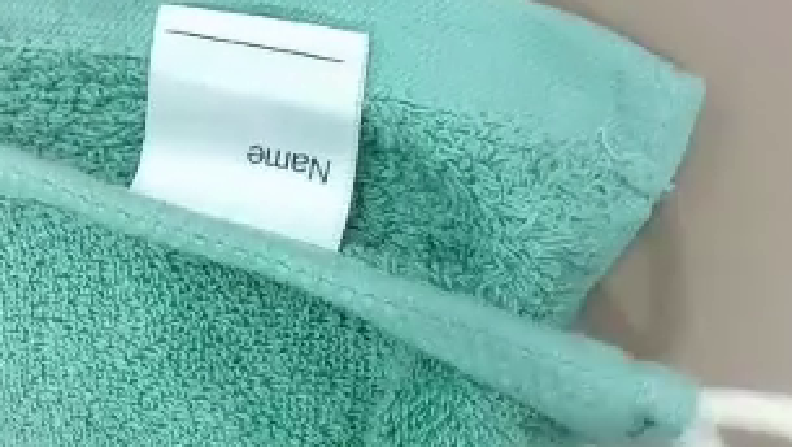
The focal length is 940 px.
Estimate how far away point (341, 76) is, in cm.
12.7
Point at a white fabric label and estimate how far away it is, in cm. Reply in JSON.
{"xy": [255, 97], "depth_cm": 13.0}
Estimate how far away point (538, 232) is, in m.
0.125
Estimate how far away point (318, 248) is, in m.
0.130
